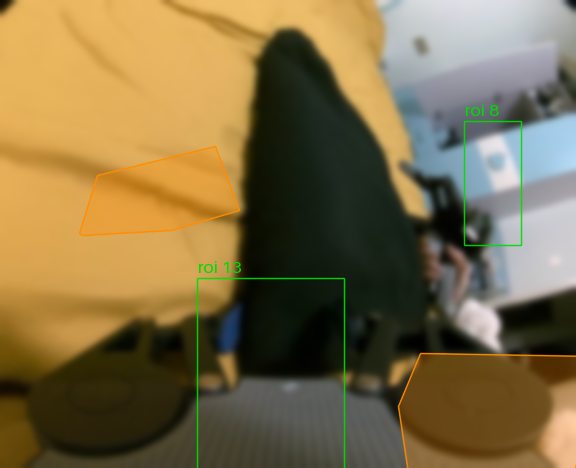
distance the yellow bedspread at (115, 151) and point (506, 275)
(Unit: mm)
The distance separating the yellow bedspread at (115, 151) and point (506, 275) is roughly 2311 mm.
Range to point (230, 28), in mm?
Measured from the camera, point (230, 28) is 248 mm away.
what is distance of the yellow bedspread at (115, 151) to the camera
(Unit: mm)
By my estimate, the yellow bedspread at (115, 151) is 121 mm from the camera.
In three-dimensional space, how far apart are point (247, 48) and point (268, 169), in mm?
The distance from point (247, 48) to point (268, 169) is 208 mm.
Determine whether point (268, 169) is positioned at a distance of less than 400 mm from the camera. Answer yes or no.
Yes.
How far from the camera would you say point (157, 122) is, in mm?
From the viewpoint of this photo, point (157, 122) is 149 mm away.
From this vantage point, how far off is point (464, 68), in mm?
The camera is separated from point (464, 68) by 1240 mm.
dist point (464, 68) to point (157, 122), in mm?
The actual distance between point (464, 68) and point (157, 122) is close to 1970 mm.
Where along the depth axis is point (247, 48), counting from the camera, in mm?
Point (247, 48) has a depth from the camera of 267 mm.
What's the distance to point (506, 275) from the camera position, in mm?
Relative to the camera, point (506, 275) sits at a depth of 1589 mm.
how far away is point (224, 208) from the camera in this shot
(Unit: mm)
The estimated depth of point (224, 208) from the camera is 171 mm.
